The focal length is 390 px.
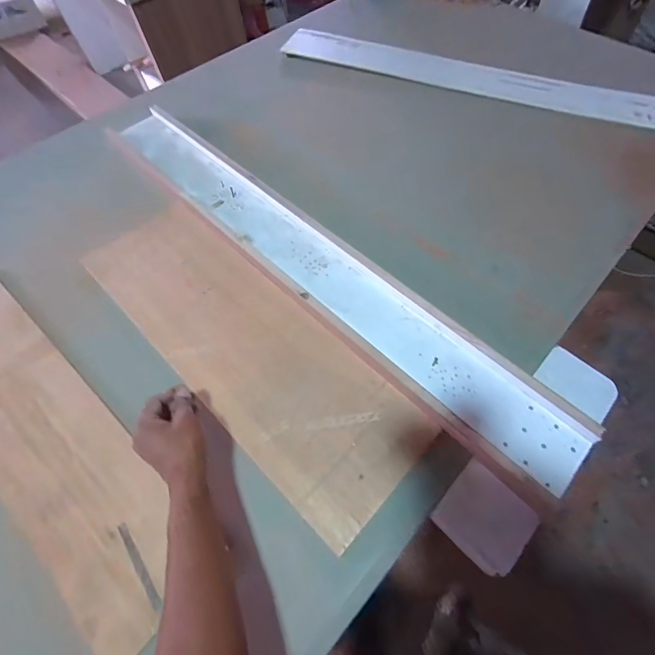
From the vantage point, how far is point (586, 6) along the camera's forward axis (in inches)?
50.84

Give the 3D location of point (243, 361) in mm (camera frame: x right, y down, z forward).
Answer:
(-140, 55, 679)

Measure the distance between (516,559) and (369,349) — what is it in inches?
13.73

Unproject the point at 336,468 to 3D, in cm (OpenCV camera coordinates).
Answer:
(1.5, 20.5, 58.1)

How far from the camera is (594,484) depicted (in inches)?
50.59

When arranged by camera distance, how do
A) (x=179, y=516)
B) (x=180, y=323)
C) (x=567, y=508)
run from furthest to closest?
(x=567, y=508) > (x=180, y=323) > (x=179, y=516)

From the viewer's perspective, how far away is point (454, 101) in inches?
39.53

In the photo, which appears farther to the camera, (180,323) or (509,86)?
(509,86)

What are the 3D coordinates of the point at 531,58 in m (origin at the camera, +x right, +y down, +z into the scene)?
(0.896, -1.180, 1.547)

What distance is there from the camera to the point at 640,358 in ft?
4.944

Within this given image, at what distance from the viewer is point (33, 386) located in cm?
69.5

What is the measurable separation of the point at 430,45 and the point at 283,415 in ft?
5.232

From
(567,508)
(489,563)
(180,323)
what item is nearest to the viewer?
(489,563)

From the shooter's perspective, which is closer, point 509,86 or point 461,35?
point 509,86

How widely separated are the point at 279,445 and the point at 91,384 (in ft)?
1.122

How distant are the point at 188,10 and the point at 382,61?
1408 mm

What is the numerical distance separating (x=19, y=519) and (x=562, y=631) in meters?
1.552

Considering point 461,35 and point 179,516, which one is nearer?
point 179,516

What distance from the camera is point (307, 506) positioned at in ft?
1.850

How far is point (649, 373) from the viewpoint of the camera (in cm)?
148.0

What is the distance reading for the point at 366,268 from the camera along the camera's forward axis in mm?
725

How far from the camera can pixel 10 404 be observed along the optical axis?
2.229 ft

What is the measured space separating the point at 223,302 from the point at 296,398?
23.7 cm
